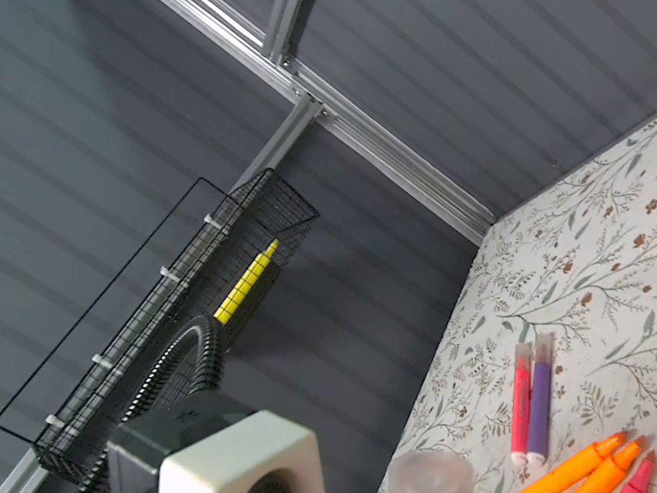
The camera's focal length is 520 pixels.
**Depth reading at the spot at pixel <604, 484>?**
0.326 metres.

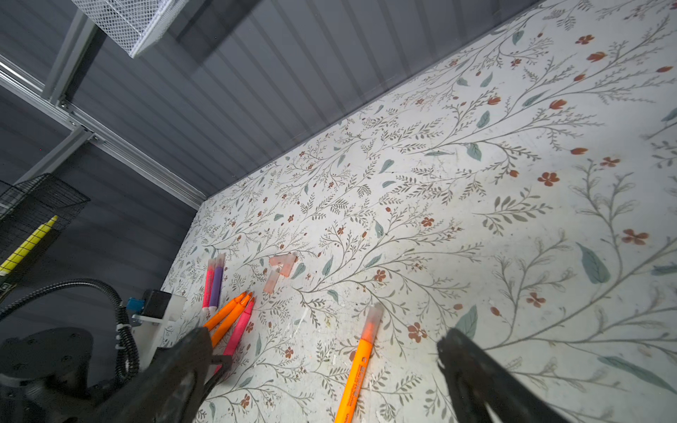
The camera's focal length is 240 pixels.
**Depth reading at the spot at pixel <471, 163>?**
0.314 metres.

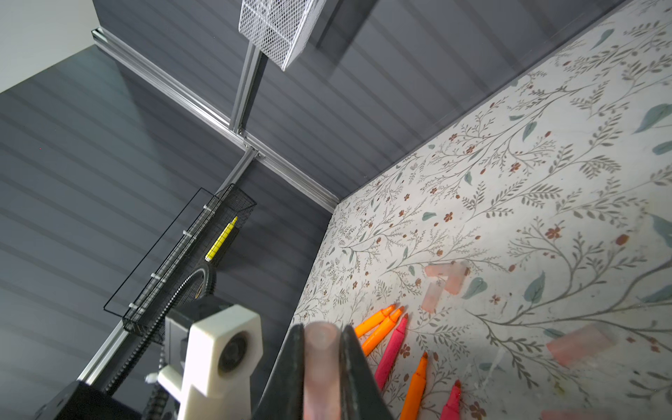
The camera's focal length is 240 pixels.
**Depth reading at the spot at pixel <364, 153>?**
0.731 metres.

